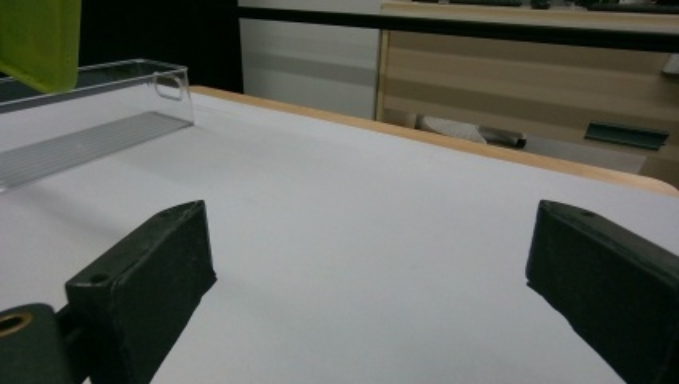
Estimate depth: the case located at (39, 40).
22.6 cm
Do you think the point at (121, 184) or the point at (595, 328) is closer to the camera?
the point at (595, 328)
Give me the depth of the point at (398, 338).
19.0 cm
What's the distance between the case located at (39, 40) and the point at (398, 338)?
29.2 cm
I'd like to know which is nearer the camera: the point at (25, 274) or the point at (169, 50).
the point at (25, 274)
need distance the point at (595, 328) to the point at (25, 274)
29.6 cm
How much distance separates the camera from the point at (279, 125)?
47.0 cm
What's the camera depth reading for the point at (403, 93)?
151.0 cm
